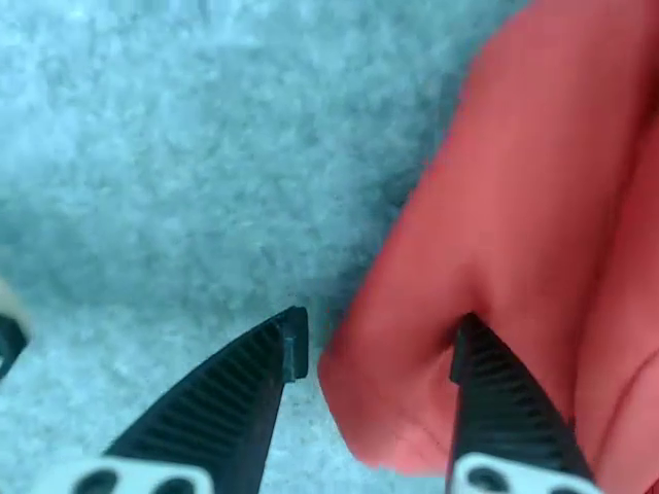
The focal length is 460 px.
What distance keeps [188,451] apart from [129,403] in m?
0.08

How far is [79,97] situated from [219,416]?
7.2cm

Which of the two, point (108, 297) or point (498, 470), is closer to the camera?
point (498, 470)

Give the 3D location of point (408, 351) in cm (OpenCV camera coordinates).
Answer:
(1.8, 2.7, 12.0)

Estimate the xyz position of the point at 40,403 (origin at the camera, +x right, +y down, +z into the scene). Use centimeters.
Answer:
(-9.6, 5.0, 15.0)

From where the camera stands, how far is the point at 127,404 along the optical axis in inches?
5.86

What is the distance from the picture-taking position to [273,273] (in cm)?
12.0

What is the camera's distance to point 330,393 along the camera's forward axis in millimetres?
133

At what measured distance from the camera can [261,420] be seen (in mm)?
96

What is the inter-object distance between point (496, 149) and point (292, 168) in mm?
44

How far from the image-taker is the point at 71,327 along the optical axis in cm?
13.1

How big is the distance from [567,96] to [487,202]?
2.6 centimetres

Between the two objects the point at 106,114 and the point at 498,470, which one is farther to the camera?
the point at 106,114

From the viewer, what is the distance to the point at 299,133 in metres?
0.10

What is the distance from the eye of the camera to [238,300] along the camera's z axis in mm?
125

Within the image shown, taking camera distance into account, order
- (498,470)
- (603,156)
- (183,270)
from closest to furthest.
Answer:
1. (498,470)
2. (603,156)
3. (183,270)

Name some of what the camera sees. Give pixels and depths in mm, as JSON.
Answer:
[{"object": "red shirt", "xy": [535, 206], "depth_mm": 103}]

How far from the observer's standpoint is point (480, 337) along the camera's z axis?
4.35 inches
